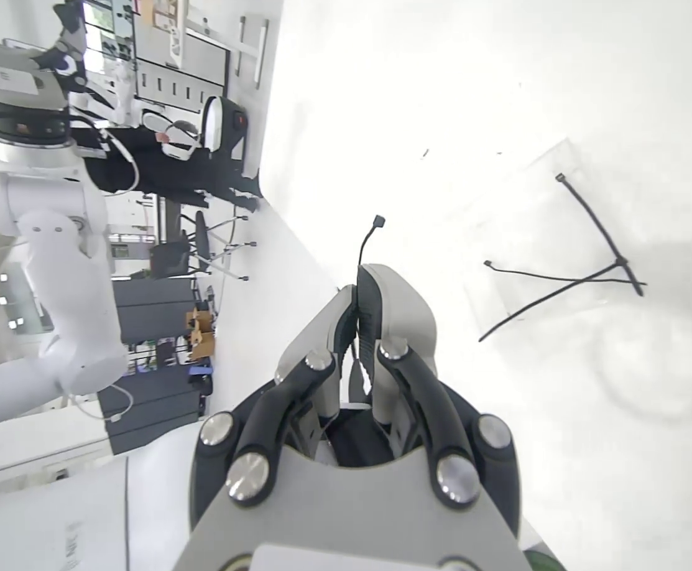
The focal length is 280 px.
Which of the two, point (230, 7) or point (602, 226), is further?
point (230, 7)

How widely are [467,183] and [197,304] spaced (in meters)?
4.732

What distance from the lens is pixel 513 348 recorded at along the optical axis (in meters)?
0.216

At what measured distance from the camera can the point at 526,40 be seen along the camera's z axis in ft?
0.627

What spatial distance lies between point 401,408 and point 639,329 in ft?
0.569

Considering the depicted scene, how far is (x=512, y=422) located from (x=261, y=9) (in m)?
3.192

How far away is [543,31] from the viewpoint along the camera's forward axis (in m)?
0.183

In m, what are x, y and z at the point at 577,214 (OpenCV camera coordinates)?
(0.153, -0.047, 0.175)

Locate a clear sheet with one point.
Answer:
[532, 222]

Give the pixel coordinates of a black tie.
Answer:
(370,235)

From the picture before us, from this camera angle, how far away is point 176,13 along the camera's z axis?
6.608 feet

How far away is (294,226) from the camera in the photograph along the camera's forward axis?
0.510 m

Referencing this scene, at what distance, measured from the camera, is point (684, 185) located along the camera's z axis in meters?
0.137

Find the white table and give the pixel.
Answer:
[495, 66]

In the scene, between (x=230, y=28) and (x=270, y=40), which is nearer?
(x=270, y=40)

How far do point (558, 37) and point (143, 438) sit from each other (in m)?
5.931

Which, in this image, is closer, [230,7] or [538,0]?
[538,0]

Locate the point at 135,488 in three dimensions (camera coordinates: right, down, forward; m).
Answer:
(-0.233, 0.226, 0.323)

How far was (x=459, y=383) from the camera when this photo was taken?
0.850 feet

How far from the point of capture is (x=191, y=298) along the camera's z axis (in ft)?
14.009
